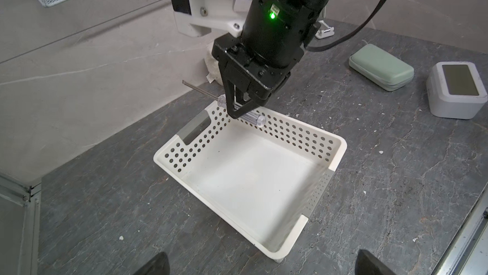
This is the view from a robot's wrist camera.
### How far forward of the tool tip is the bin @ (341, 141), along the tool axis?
23.0 centimeters

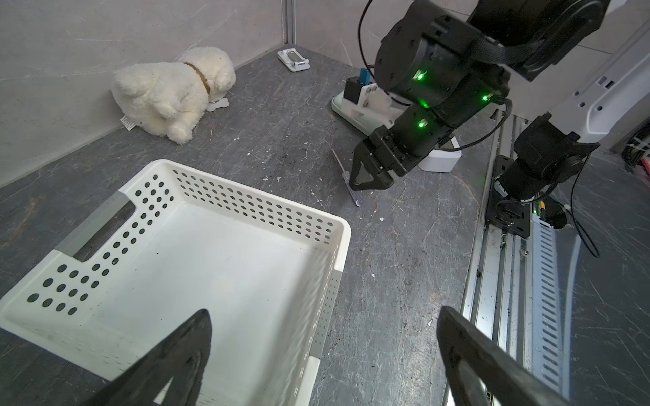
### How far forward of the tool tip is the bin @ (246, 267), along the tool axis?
19.2 centimeters

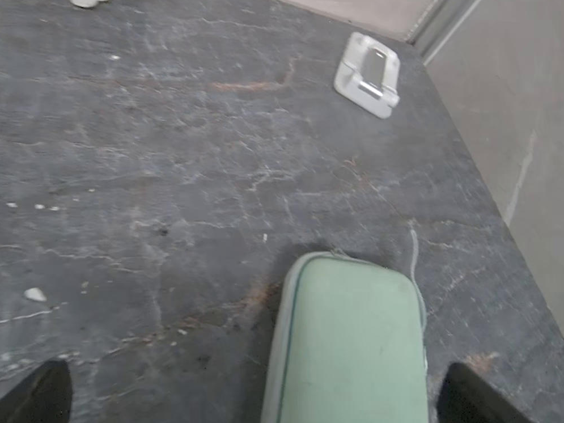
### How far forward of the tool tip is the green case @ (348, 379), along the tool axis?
6.2 centimeters

